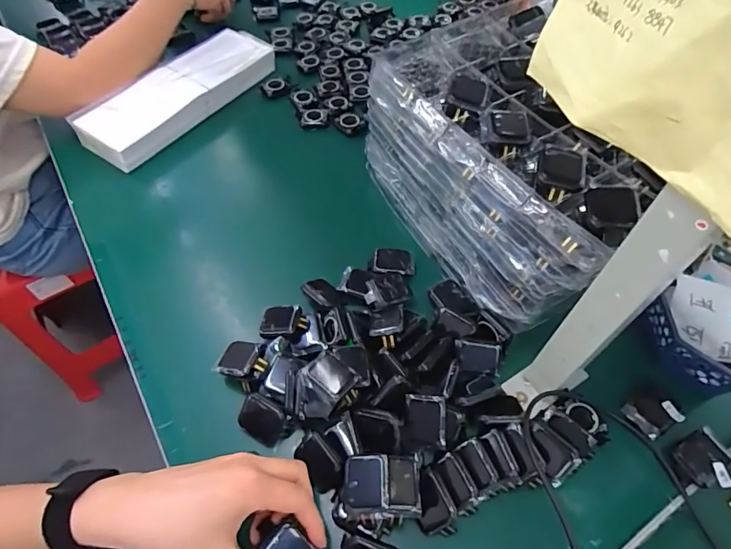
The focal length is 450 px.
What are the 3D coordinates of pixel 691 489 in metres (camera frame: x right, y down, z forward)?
(0.278, 0.183, 0.383)

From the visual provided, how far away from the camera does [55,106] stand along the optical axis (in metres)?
0.65

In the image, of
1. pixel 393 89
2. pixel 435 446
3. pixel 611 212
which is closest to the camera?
pixel 611 212

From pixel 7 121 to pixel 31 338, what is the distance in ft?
1.75

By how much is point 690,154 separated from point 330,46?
69.6cm

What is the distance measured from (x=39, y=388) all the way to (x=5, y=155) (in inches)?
34.66

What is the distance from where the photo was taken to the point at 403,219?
55.6 centimetres

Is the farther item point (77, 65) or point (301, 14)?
point (301, 14)

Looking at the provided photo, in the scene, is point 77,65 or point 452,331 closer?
point 452,331

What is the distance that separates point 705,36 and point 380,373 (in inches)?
13.11

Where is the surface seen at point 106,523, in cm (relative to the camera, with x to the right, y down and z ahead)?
(-16.8, 16.2, 29.3)

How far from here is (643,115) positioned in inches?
8.23

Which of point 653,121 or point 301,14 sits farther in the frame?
point 301,14

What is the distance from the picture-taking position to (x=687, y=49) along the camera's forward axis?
18.2 centimetres

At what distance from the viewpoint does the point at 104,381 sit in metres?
1.19

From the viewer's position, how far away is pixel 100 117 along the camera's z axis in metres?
0.63

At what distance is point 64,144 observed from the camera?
26.22 inches

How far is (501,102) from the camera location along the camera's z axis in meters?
0.41

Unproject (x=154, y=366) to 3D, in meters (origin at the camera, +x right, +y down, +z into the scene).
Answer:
(-0.220, 0.096, 0.472)

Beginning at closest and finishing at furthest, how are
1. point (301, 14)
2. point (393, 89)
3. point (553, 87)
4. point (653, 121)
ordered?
point (653, 121) < point (553, 87) < point (393, 89) < point (301, 14)

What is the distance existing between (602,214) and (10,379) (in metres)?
1.59

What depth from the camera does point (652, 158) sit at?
0.22 meters

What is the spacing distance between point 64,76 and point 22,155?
7.65 inches
